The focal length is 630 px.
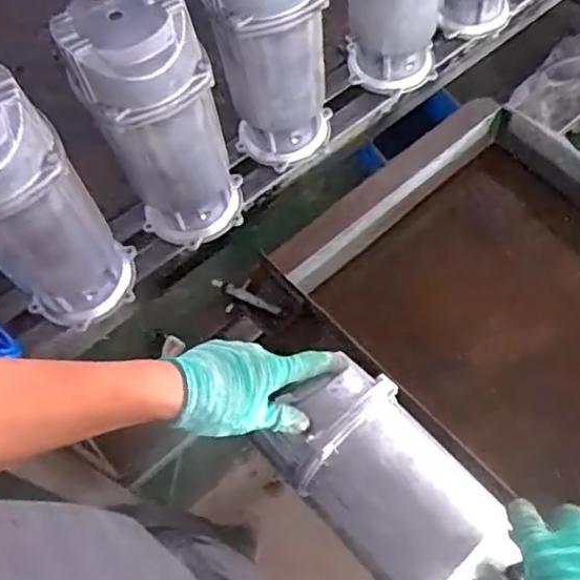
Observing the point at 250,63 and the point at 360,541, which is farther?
the point at 250,63

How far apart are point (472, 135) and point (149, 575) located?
2.440ft

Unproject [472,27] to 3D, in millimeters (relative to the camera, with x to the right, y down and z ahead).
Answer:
(278, -398, 965)

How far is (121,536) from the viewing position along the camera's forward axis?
0.409 m

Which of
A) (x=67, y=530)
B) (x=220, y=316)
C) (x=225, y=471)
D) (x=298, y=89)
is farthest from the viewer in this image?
(x=225, y=471)

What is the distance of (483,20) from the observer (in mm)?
958

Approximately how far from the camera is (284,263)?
0.826 m

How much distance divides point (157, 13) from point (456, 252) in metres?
0.550

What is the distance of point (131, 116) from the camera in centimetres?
63.0

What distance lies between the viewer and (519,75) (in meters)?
2.000

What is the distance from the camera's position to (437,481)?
56.5 cm

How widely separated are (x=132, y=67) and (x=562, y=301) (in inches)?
25.81

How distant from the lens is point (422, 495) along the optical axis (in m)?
0.558

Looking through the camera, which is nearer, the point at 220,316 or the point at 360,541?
the point at 360,541

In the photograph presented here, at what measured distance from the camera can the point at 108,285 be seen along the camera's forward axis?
2.620 feet

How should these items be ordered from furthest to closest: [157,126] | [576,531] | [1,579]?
[157,126]
[576,531]
[1,579]

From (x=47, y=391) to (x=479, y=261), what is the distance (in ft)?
2.173

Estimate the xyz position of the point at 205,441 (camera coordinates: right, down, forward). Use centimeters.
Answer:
(-20.3, 37.0, 154.8)

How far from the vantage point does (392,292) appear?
96.0cm

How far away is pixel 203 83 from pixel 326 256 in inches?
11.30

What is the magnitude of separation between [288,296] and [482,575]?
1.267ft

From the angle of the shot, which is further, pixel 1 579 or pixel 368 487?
pixel 368 487

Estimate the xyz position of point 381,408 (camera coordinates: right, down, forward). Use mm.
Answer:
(88, 113, 598)
